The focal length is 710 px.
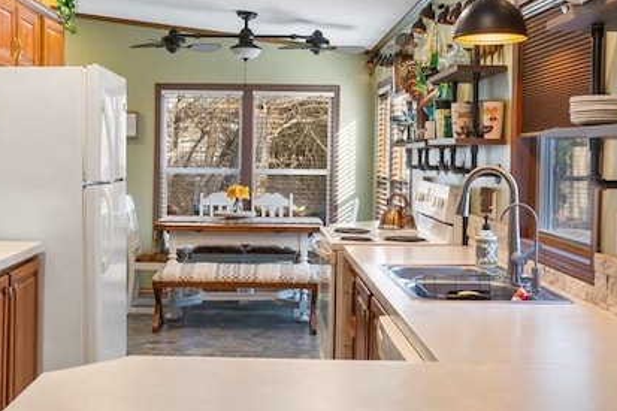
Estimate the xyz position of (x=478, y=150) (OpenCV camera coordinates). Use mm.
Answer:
(848, -278, 3605)

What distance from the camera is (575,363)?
1570 millimetres

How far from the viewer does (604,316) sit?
2.08 meters

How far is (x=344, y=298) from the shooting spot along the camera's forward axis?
3599 mm

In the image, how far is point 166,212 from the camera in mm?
6767

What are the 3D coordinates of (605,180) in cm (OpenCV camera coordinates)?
(86, -8, 212)

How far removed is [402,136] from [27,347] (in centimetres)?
307

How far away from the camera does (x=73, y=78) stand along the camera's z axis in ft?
11.0

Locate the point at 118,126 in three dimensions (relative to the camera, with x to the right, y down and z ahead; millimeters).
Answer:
(-1054, -439, 3903)

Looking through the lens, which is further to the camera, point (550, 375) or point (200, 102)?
point (200, 102)

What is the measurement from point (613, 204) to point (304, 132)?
4889mm

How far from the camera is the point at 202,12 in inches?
227

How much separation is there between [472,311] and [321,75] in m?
5.01

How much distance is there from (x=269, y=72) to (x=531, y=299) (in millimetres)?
4838

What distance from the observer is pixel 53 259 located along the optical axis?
135 inches

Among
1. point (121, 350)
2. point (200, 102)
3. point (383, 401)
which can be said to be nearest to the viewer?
point (383, 401)

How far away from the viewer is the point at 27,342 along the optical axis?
3288 mm

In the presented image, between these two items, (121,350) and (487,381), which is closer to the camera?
(487,381)

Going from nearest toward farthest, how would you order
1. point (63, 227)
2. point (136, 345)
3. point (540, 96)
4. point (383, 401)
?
point (383, 401)
point (540, 96)
point (63, 227)
point (136, 345)

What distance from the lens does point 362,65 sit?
22.7 feet

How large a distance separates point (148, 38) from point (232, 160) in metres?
1.41

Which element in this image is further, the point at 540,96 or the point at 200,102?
the point at 200,102

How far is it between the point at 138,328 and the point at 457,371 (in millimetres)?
4343
